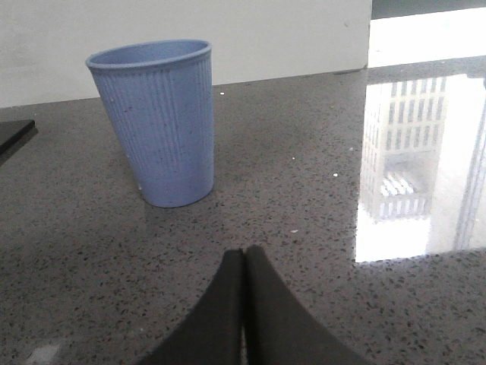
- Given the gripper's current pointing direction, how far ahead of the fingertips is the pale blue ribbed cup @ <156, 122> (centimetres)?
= 13.1
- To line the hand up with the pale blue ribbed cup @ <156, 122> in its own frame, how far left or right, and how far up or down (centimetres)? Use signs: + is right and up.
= -5.5, 2.0
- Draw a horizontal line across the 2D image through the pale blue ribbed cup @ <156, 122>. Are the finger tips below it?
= yes
